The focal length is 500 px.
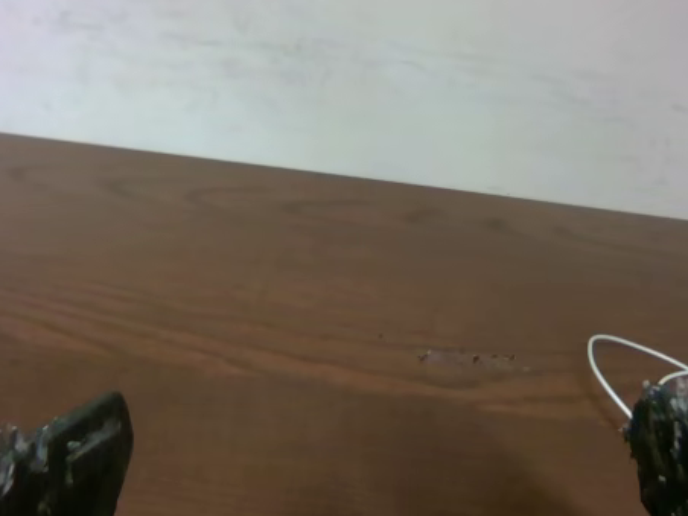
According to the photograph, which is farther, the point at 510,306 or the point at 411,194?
the point at 411,194

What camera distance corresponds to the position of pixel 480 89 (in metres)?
0.544

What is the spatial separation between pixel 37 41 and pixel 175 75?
16.5cm

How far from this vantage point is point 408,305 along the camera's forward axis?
404 millimetres

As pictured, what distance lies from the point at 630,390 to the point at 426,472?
0.558 feet

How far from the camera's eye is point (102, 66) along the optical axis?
59.5 centimetres

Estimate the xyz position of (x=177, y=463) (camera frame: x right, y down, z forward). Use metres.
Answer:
(-0.089, 0.111, 0.270)

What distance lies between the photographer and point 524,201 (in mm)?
596

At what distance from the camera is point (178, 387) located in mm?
316

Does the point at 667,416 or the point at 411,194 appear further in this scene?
the point at 411,194

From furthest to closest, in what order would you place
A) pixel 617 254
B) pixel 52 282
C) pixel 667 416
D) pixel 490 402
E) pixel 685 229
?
pixel 685 229
pixel 617 254
pixel 52 282
pixel 490 402
pixel 667 416

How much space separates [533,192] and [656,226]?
0.493 feet

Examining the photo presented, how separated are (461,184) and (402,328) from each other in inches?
11.21

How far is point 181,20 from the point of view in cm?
55.5

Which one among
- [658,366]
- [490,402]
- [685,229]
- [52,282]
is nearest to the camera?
[490,402]

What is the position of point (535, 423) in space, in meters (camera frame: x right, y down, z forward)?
(0.122, 0.105, 0.305)

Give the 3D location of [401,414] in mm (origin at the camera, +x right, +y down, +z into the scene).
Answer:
(36, 98, 307)

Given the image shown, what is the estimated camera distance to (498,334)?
37.9cm

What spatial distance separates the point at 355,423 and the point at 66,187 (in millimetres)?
424

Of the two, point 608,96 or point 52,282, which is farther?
point 608,96

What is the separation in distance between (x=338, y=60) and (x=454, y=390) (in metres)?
0.389

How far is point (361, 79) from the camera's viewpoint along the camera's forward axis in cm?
55.8

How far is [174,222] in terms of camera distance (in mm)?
492
